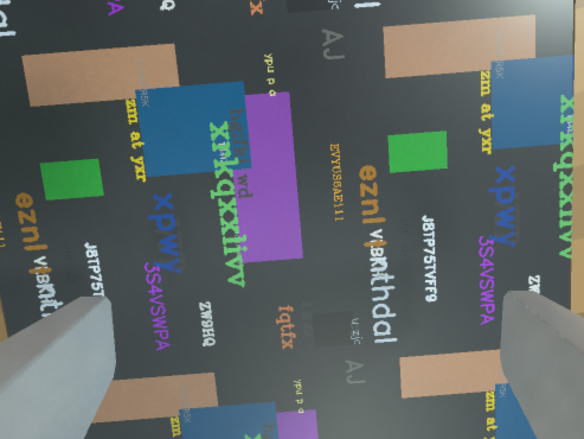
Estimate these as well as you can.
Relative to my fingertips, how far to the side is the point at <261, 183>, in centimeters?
Left by 1.0 cm.

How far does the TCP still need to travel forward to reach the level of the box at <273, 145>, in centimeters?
About 2.7 cm.

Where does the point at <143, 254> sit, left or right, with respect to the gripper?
Left.

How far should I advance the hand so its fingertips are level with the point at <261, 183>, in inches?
About 1.1 in.

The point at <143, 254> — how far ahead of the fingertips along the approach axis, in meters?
About 0.027 m.

